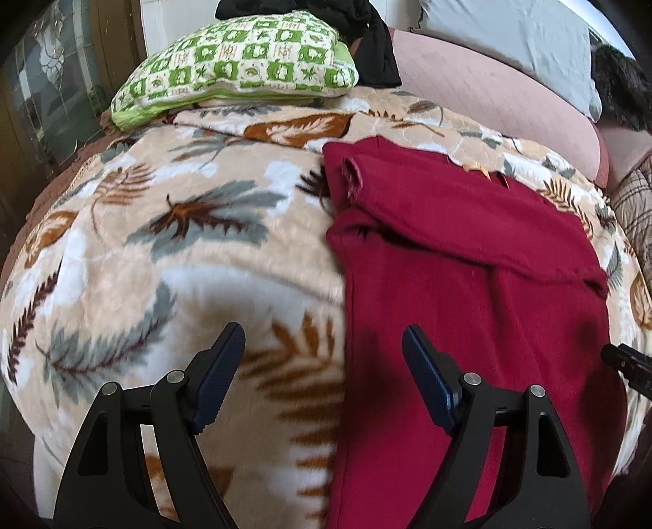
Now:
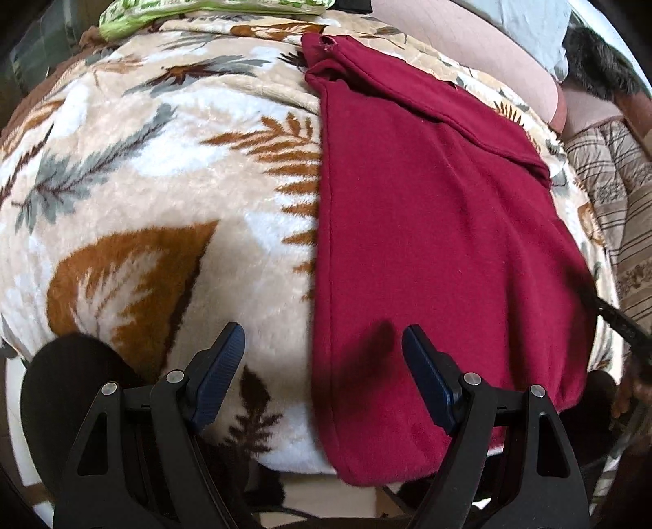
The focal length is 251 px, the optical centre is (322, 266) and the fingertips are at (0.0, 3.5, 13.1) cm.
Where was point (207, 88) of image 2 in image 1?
[206, 266]
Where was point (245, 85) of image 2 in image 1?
[252, 262]
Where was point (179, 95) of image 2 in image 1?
[178, 272]
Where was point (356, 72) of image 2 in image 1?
[391, 226]
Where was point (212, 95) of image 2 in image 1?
[212, 281]
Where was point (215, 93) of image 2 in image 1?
[216, 277]
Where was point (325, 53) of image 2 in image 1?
[350, 202]
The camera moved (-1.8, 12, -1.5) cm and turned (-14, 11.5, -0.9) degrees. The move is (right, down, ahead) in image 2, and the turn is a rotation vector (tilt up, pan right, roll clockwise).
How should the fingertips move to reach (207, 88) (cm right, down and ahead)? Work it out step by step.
Same point in image 1: (206, 266)
Lens distortion: too large to triangulate
Estimated depth ≈ 17.2 cm
Right of the camera ≈ -10.8 cm
Down from the camera ≈ -16.6 cm
Offset = (right, down, depth) − fingertips = (-10.8, -16.6, 17.2) − (0.0, 3.5, 13.1) = (-10.8, -20.1, 4.1) cm
Between the fingers? no
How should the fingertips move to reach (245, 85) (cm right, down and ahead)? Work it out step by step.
Same point in image 1: (252, 262)
Lens distortion: too large to triangulate
Estimated depth ≈ 18.1 cm
Right of the camera ≈ -7.2 cm
Down from the camera ≈ -16.8 cm
Offset = (right, down, depth) − fingertips = (-7.2, -16.8, 18.1) − (0.0, 3.5, 13.1) = (-7.2, -20.3, 5.0) cm
Between the fingers? no
